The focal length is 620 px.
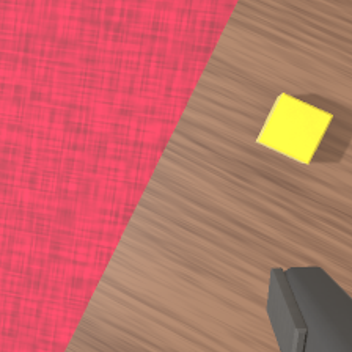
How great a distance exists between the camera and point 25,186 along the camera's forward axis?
445 millimetres

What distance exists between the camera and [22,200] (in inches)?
17.53

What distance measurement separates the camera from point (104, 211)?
442 millimetres

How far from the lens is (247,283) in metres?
0.44

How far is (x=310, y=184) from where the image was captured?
43.3cm

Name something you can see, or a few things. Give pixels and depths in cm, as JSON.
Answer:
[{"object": "cube", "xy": [294, 128], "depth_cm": 39.9}]

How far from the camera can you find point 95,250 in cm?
44.4

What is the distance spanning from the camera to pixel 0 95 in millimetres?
442
